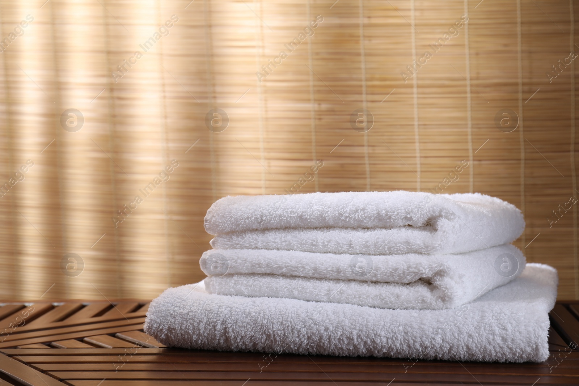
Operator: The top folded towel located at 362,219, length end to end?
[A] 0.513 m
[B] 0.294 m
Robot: B
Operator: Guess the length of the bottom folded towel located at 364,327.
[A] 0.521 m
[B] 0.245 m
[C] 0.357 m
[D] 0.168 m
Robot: C
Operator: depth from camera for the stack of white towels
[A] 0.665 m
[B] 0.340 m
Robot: A
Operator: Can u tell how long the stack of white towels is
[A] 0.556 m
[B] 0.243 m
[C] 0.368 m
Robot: C
